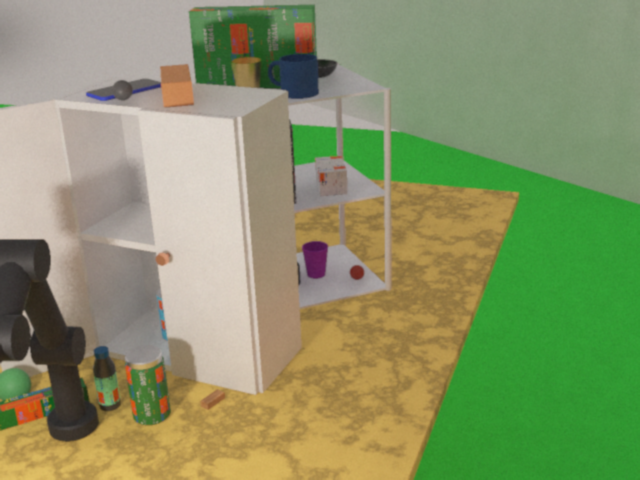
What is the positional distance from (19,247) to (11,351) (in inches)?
7.58

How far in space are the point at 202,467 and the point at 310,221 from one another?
1153mm

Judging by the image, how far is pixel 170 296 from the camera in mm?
1764

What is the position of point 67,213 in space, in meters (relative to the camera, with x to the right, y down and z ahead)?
(-0.535, -0.056, 1.794)

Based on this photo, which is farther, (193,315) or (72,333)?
(193,315)

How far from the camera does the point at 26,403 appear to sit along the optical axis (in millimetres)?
1707

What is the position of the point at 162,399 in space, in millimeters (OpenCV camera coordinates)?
(-313, 317, 1683)

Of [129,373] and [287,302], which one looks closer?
[129,373]

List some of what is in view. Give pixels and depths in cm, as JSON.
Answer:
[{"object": "cup", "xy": [315, 258], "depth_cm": 220.8}, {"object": "ball", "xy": [14, 383], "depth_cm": 175.0}]

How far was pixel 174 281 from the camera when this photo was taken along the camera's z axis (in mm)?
1743

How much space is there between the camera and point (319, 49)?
22.071 feet

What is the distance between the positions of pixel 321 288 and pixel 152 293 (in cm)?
43.1

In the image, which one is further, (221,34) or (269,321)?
(221,34)

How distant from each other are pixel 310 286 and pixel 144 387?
0.657 m

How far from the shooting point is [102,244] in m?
1.894

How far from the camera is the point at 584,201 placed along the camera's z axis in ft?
16.096

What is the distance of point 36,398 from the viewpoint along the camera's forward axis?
1.722 meters

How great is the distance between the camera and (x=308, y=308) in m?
2.109
